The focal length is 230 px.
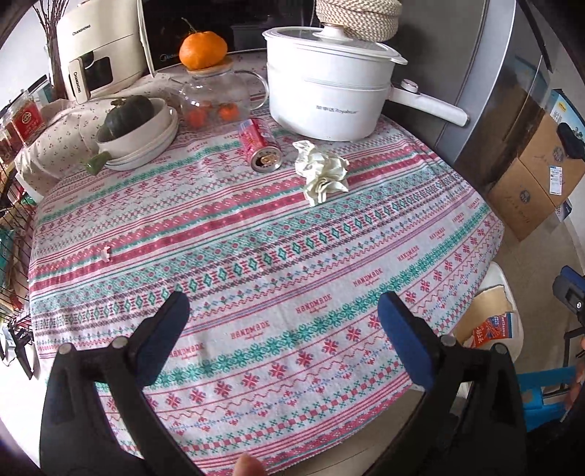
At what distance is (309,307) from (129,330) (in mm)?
203

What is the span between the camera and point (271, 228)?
0.893 feet

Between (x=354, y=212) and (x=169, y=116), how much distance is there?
34.8cm

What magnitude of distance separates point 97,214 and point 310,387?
1.258 feet

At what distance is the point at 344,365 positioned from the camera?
187mm

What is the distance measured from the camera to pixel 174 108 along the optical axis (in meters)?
0.349

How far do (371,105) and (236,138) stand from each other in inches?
9.22

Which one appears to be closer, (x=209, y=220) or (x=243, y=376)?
(x=243, y=376)

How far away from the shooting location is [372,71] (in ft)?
0.789

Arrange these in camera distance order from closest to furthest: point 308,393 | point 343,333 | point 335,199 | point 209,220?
point 308,393, point 343,333, point 209,220, point 335,199

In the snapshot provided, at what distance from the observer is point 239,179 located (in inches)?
12.37

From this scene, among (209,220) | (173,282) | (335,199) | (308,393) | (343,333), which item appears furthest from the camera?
(335,199)

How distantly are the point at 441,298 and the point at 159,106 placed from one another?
54.0 cm

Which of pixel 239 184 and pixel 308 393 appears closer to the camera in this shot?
pixel 308 393

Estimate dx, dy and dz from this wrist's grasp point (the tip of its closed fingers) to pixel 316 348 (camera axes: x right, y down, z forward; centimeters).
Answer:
(3.3, 8.1, 6.7)

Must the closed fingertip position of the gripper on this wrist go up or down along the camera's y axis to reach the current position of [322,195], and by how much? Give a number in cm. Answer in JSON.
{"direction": "up", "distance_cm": 7.9}

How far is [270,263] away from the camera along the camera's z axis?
0.248 metres

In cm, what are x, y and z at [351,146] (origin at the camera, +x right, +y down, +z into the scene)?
(12.2, -14.8, 36.5)

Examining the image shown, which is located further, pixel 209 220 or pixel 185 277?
pixel 209 220

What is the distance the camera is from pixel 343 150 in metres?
0.357

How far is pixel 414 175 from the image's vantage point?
0.335 meters

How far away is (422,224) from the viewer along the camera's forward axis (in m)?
0.281

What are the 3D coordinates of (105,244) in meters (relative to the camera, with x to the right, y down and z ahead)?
(-0.251, 0.019, 0.245)

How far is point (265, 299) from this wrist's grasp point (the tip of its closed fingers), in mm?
102

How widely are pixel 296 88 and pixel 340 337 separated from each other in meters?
0.331

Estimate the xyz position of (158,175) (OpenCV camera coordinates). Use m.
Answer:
(-0.203, -0.090, 0.319)

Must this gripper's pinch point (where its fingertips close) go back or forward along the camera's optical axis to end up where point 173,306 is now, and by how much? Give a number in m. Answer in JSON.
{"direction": "back", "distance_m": 0.040}
